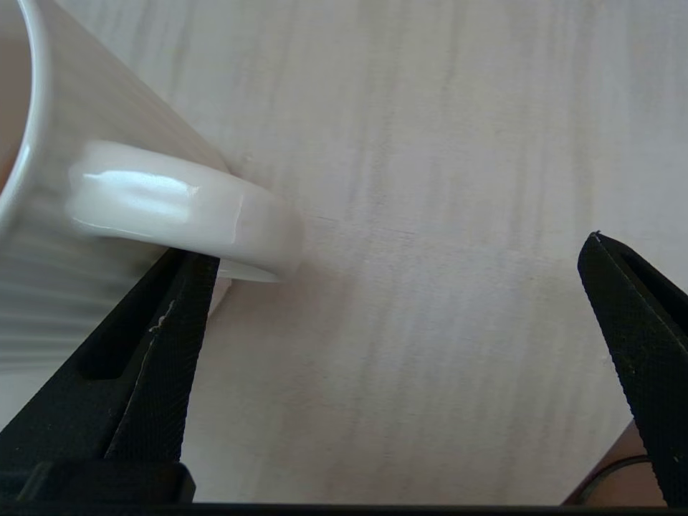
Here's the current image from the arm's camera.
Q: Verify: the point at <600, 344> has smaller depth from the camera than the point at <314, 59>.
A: yes
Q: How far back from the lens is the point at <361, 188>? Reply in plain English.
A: The z-distance from the camera to the point at <361, 188> is 0.16 m.
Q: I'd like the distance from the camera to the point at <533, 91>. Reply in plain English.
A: Looking through the camera, the point at <533, 91> is about 0.16 m away.
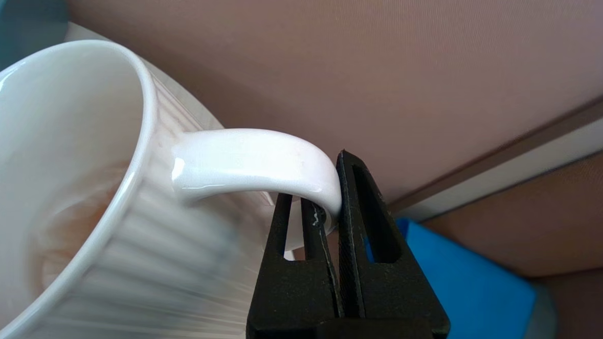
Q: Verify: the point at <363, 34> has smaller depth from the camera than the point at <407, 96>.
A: yes
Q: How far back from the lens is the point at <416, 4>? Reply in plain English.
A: The z-distance from the camera to the point at <416, 4> is 0.24 m.
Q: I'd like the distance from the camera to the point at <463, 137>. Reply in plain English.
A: Looking through the camera, the point at <463, 137> is about 0.38 m away.
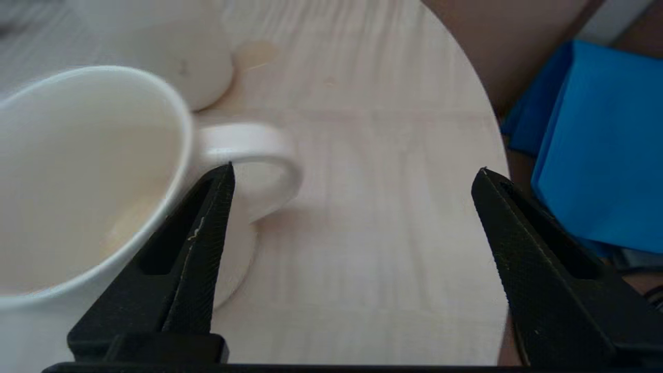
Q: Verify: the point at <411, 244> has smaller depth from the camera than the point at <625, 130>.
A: yes
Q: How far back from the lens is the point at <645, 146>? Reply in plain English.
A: The z-distance from the camera to the point at <645, 146> is 0.40 m.
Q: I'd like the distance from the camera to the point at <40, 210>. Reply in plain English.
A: Looking through the camera, the point at <40, 210> is about 0.13 m away.
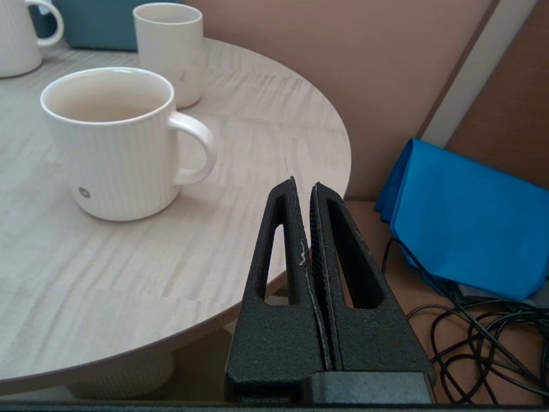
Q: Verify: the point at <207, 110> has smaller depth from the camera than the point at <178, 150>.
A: no
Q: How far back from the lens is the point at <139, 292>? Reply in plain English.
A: The z-distance from the camera to the point at <139, 292> is 0.26 m.
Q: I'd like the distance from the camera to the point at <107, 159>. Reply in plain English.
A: Looking through the camera, the point at <107, 159> is about 0.25 m away.
